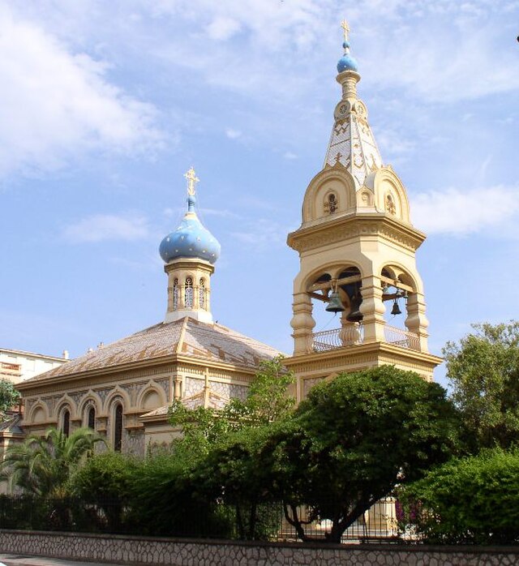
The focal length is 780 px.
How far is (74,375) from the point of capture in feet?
104

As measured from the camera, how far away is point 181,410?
2100 cm

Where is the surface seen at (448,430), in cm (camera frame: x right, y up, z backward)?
(355, -278, -1468)

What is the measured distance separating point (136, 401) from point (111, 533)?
961 centimetres

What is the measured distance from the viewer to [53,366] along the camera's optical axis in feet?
192

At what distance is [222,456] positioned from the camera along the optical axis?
16781 mm

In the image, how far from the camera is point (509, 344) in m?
16.8

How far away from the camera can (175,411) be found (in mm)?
21469

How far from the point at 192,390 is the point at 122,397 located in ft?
10.2

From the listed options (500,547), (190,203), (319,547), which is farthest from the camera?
(190,203)

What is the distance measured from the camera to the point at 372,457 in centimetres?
1468

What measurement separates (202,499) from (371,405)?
16.2ft

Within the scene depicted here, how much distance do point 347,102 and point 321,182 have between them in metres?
3.44

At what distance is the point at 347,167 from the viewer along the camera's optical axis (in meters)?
26.9

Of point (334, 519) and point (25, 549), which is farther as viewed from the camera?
point (25, 549)

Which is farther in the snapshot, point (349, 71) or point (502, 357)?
point (349, 71)

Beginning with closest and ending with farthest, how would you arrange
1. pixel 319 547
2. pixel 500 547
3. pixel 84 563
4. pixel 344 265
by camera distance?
pixel 500 547 < pixel 319 547 < pixel 84 563 < pixel 344 265

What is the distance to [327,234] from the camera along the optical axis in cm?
2647

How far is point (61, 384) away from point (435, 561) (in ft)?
72.5

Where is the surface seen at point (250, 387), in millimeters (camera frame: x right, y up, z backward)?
(-238, -2907, -21828)

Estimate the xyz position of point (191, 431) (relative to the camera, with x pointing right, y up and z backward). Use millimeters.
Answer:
(-1742, -3827, -20125)

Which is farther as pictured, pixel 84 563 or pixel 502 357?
pixel 84 563

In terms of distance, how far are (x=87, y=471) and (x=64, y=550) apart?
2.16 m
